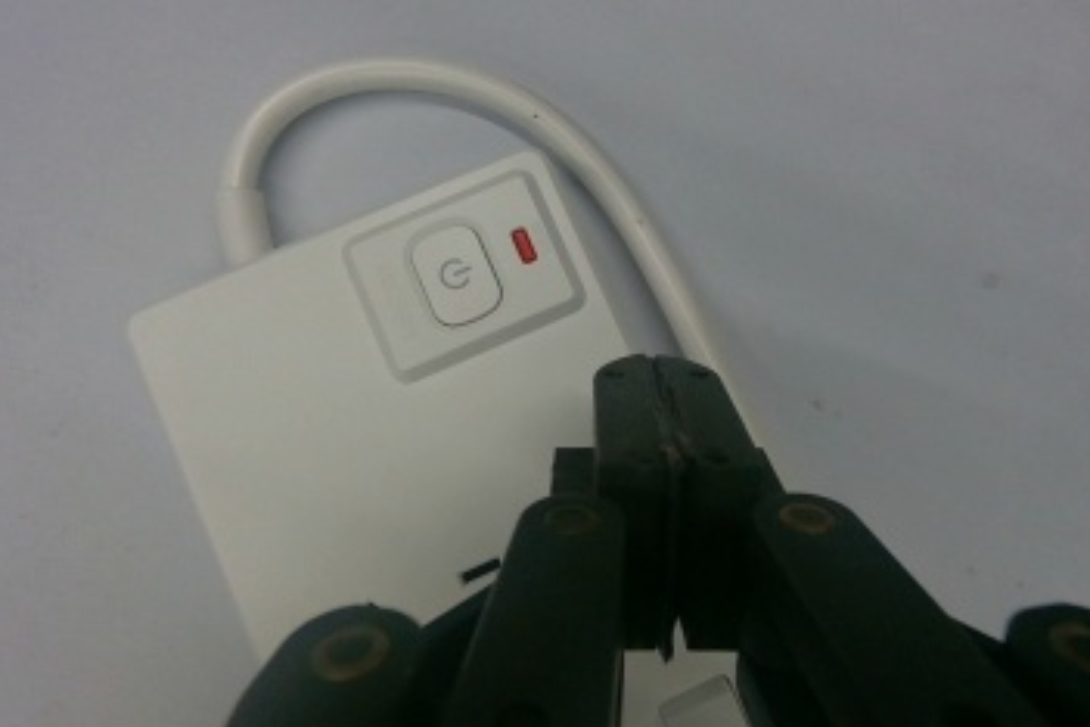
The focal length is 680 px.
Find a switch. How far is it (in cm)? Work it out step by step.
Pixel: (448, 256)
Endpoints: (437, 232), (474, 318)
Span in the image = √((474 - 437)² + (318 - 232)²) = 94 px
Real span ≈ 1.7 cm
Depth = focal length × real span / span in the image = 680 × 1.7 / 94 = 12.3 cm
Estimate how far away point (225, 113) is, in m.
0.151
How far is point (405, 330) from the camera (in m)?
0.123
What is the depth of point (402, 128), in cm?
15.1
